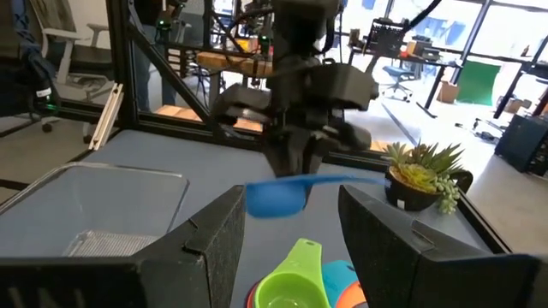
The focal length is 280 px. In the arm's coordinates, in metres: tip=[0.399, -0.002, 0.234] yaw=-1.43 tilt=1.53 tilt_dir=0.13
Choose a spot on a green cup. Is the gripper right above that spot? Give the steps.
Green cup: at (292, 289)
Where the gripper would land: below the picture
Error right in the picture ≈ 0.035 m
Error up in the picture ≈ 0.097 m
Picture right, in the arm's axes = (cos(yaw), sin(yaw)) = (cos(-1.43), sin(-1.43)) = (0.140, -0.990)
Picture up, in the arm's axes = (-sin(yaw), cos(yaw)) = (0.990, 0.140)
Move = error right × picture right + error up × picture up = 0.035 × (0.140, -0.990) + 0.097 × (0.990, 0.140) = (0.101, -0.021) m
Target = tip + move = (0.399, -0.002) + (0.101, -0.021) = (0.500, -0.023) m
Length of the move = √(0.101² + (-0.021)²) = 0.103 m
Lined up (within 0.02 m)? 0.103 ≥ 0.02, so no
